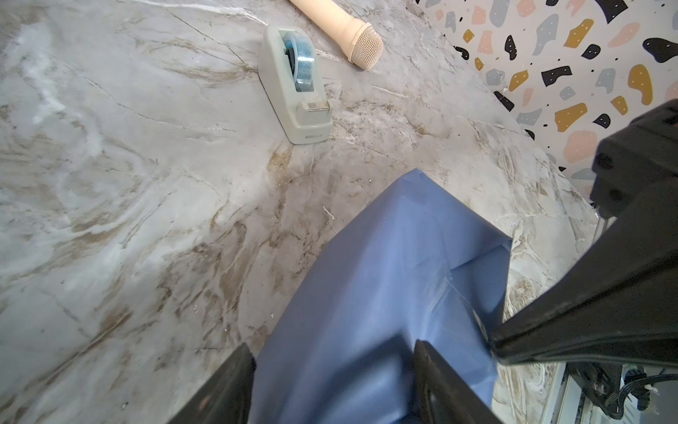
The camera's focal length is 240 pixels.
Question: Give me the difference in range between the beige microphone-shaped stick at pixel column 341, row 25 and the grey tape dispenser at pixel column 297, row 80, the first being farther. Measure in metres.
Answer: 0.079 m

Question: How far does the grey tape dispenser at pixel column 297, row 80 sit from the beige microphone-shaped stick at pixel column 341, row 25? Measure in metres.
Answer: 0.150 m

Question: Need depth of the point at column 81, row 133 from the camera. Measure in metres.
Answer: 0.200 m

Question: Can you tell how far the point at column 453, row 199 is from the camera? Measure in metres.
Answer: 0.128 m

Question: The point at column 536, row 152: less than 0.4 m from camera?
Answer: No

Question: Distance of the point at column 53, row 228 from the lens? Measure in metres.
Answer: 0.171 m

Question: If you measured straight from the point at column 569, row 98 to the point at column 453, row 199 with a ruler, what would you get? Measure in metres.
Answer: 0.584 m

